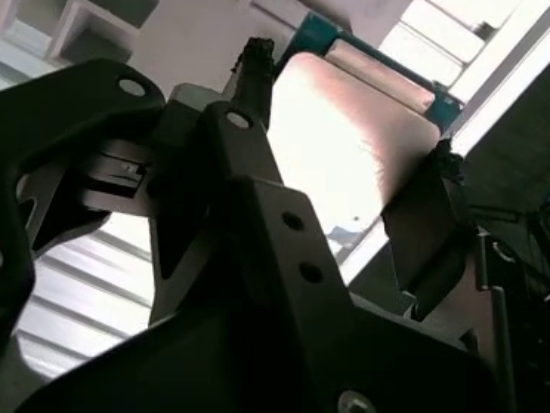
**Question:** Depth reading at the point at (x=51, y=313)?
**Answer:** 43.8 cm

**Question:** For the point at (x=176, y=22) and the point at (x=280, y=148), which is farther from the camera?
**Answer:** The point at (x=176, y=22)

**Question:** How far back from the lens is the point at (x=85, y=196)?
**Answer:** 10.4 cm

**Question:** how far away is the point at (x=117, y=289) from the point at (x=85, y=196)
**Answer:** 33.3 cm

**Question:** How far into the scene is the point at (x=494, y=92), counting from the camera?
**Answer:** 32.0 cm

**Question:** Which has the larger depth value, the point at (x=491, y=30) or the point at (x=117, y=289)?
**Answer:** The point at (x=117, y=289)

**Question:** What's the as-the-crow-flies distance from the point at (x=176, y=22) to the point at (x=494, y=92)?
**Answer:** 17.7 cm

